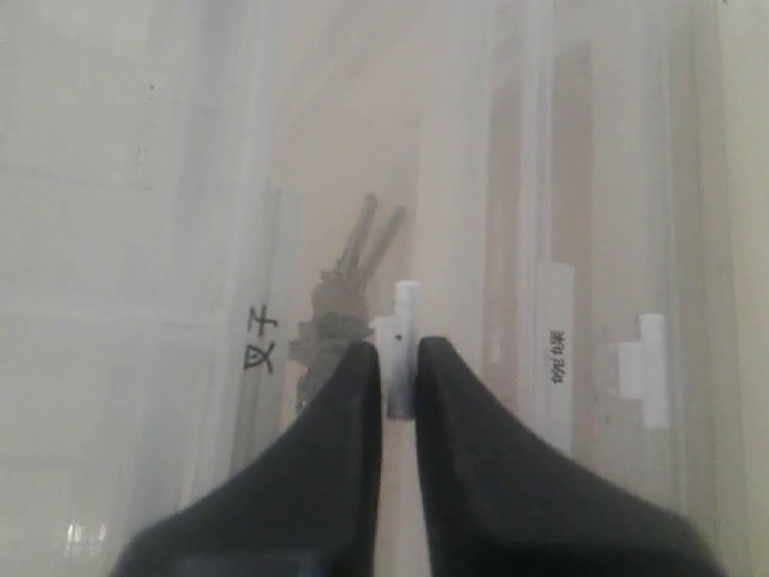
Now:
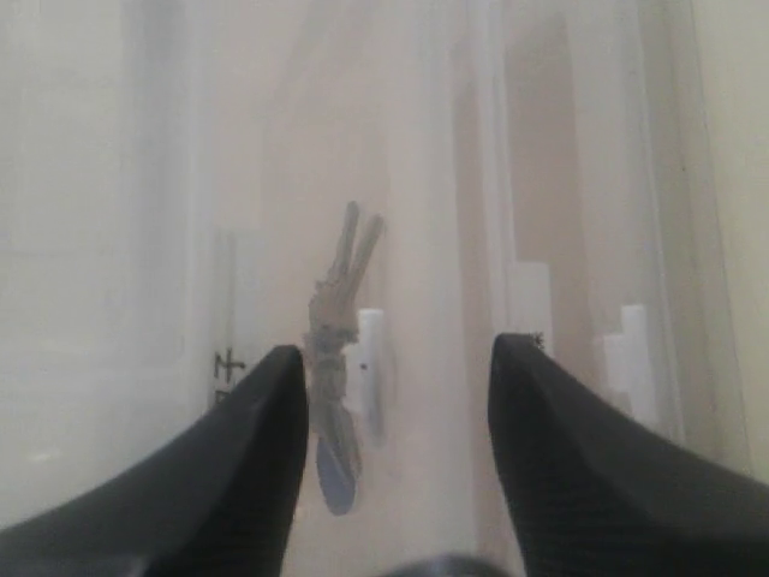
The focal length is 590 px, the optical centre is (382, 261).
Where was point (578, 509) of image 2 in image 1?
on the gripper
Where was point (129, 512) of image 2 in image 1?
on the gripper
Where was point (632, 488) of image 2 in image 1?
on the gripper
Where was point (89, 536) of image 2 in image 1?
on the gripper
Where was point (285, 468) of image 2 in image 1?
on the gripper
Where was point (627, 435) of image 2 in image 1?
on the gripper
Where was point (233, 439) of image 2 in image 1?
on the gripper
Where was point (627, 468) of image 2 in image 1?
on the gripper
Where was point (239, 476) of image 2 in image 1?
on the gripper
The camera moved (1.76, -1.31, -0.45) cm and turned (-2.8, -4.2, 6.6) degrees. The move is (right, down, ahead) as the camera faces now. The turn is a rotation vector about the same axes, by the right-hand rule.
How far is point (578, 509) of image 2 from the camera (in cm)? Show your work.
Same point in image 1: it moves with the camera, so can't triangulate
Estimated depth ~ 6.1 cm
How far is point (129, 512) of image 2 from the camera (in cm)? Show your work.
Same point in image 1: it moves with the camera, so can't triangulate
Estimated depth ~ 6.5 cm
